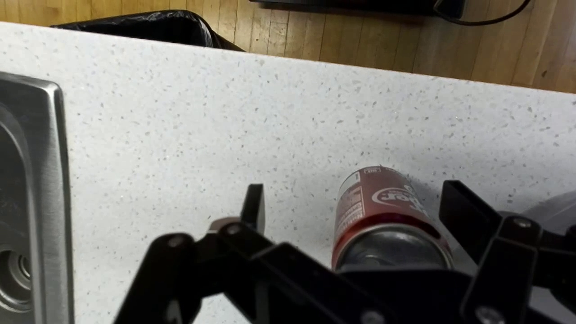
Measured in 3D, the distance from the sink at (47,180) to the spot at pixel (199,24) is 18.1in.
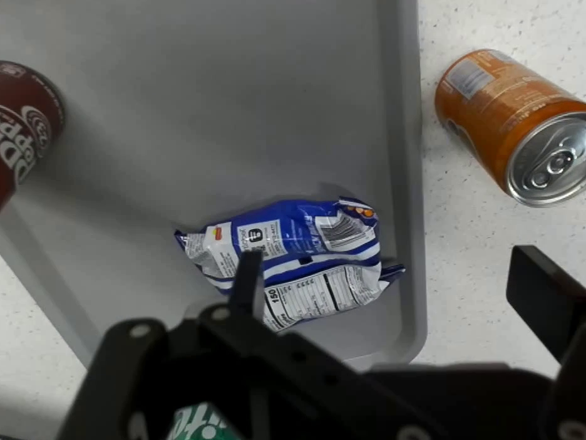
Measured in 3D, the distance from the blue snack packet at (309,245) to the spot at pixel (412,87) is 4.8in.
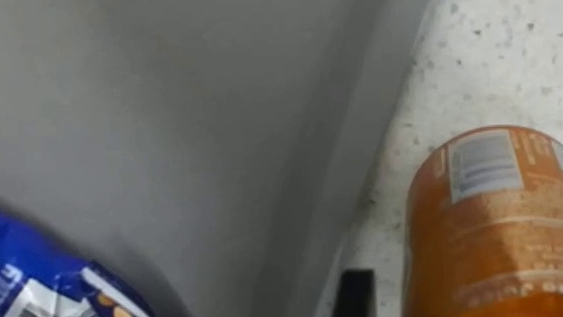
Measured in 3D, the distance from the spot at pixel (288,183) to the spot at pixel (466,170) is 2.4in.
